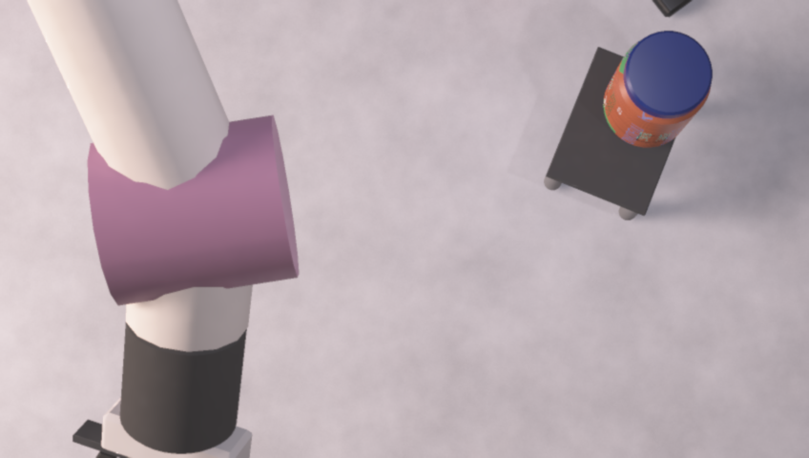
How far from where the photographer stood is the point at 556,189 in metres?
1.276

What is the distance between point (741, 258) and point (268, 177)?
567 mm

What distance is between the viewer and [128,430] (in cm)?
90.9

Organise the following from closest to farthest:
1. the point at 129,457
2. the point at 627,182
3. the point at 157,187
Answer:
the point at 157,187
the point at 129,457
the point at 627,182

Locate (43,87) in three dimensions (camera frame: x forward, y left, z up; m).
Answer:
(1.290, 0.296, 0.116)

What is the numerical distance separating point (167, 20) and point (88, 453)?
21.54 inches

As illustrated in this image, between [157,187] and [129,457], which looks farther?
[129,457]

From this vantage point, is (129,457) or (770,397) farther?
(770,397)

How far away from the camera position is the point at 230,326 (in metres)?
0.873

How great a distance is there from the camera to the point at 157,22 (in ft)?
2.606

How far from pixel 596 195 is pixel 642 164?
0.042m

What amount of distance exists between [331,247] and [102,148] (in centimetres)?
46.3

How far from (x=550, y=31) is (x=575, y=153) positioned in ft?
0.449

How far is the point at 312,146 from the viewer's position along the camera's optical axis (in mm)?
1283

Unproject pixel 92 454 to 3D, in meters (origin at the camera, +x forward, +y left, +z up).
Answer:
(1.250, 0.248, -0.179)

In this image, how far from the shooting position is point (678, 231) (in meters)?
1.272

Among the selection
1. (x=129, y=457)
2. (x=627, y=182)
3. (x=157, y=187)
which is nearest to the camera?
(x=157, y=187)

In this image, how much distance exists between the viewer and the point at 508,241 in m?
1.271

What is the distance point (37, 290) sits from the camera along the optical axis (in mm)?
1268

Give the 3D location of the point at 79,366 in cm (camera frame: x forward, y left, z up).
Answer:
(125.9, 26.0, -11.0)

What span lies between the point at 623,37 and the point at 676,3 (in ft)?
0.167

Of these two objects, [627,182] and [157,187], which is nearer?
[157,187]

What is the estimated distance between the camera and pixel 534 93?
1.288 meters
